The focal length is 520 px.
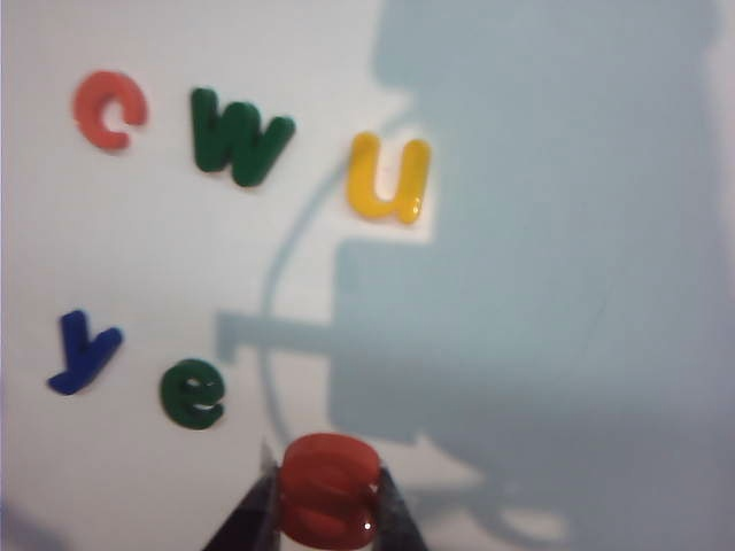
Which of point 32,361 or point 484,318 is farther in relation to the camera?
point 32,361

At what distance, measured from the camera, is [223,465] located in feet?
0.606

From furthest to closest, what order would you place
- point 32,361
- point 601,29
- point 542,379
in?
1. point 32,361
2. point 542,379
3. point 601,29

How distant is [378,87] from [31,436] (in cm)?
18.9

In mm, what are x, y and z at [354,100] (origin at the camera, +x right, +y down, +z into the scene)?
(-5, -48, 145)

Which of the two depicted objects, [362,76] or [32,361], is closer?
[362,76]

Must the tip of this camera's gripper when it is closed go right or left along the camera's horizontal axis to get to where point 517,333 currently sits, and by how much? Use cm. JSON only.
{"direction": "right", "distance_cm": 4.9}

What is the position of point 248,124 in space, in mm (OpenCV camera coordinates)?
(-36, -43, 150)

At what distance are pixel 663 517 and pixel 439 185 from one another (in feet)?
0.373

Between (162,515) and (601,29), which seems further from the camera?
(162,515)

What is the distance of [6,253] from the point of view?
189 millimetres

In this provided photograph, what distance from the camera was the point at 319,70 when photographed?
146mm

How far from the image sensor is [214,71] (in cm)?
15.4

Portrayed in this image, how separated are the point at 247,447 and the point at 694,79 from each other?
169 mm

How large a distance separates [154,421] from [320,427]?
0.064m

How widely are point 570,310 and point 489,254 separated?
26mm

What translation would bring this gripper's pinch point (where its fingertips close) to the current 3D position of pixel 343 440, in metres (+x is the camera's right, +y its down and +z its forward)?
(0.003, -0.006, 0.003)

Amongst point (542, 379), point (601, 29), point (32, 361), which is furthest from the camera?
point (32, 361)

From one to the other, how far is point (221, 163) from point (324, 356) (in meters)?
0.067

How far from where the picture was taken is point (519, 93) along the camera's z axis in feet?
0.441

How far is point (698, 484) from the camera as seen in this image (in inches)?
5.68

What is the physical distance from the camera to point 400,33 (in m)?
0.139

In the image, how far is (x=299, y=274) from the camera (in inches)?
6.34

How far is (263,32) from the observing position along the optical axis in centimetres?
14.8

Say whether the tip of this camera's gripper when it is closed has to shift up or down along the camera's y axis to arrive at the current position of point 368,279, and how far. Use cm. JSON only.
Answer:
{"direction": "up", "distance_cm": 3.5}

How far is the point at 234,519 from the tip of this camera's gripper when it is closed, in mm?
20

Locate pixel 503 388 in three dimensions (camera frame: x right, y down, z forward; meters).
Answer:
(0.038, 0.033, 0.152)
